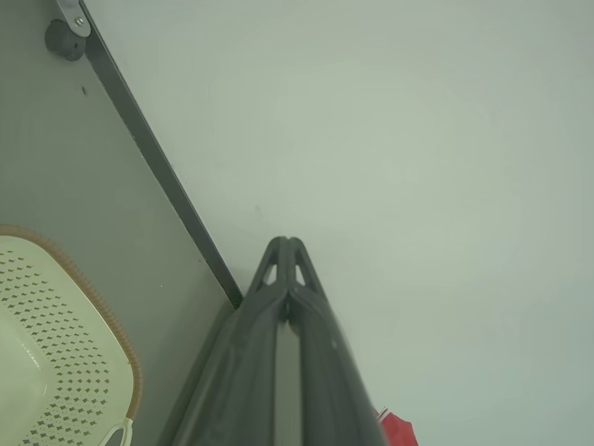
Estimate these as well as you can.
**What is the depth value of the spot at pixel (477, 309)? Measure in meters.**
Estimated at 0.76 meters.

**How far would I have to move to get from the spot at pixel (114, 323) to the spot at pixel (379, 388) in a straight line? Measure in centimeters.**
Close to 93 centimeters.

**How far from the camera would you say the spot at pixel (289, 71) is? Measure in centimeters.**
The camera is 54 centimeters from the spot at pixel (289, 71).

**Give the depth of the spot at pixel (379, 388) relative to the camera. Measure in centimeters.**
Somewhere near 101 centimeters.

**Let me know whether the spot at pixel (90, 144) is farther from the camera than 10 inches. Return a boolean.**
True

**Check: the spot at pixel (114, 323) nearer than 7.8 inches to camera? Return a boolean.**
False

